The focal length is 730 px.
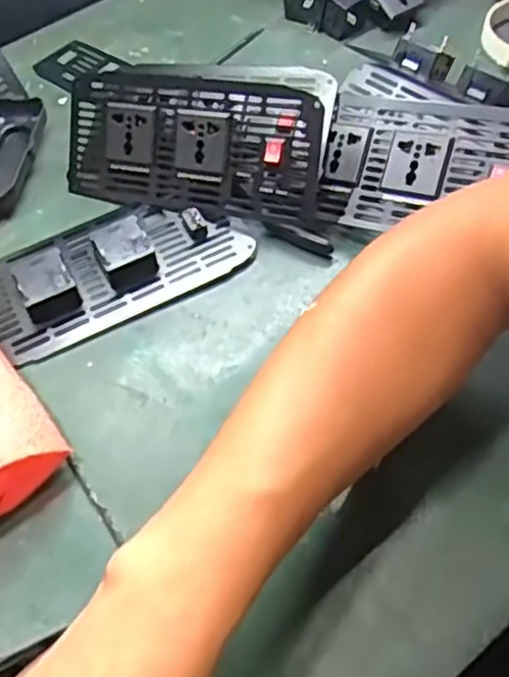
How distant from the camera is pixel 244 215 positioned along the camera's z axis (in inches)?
19.65

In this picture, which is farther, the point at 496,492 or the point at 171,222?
the point at 171,222

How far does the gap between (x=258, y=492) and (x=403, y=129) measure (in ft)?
0.92

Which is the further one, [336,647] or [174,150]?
[174,150]

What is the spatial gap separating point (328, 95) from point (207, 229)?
127mm

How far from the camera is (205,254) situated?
492 millimetres

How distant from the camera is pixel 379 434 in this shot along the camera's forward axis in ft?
1.06

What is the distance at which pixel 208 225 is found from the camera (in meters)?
0.50

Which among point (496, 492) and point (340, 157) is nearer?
point (496, 492)

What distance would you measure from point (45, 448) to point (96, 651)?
14.4 cm

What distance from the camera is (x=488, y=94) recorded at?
1.674 feet

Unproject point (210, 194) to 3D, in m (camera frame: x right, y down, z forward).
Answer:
(-0.031, -0.102, 0.500)

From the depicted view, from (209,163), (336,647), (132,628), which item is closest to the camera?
(132,628)

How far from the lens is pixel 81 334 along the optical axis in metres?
0.47

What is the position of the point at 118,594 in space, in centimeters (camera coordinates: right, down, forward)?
(-5.2, 9.5, 28.7)

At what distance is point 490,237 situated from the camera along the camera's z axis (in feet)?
1.06

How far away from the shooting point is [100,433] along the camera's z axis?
0.43 m

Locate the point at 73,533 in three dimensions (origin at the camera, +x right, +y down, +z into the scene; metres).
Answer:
(-0.098, 0.103, 0.405)

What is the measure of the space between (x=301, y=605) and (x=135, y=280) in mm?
222

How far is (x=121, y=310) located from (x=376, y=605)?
22.8cm

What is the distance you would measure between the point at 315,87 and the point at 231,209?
10.5cm

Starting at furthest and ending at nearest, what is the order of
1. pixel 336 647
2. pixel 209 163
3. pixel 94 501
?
pixel 209 163 > pixel 94 501 > pixel 336 647

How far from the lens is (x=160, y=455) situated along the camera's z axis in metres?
0.43
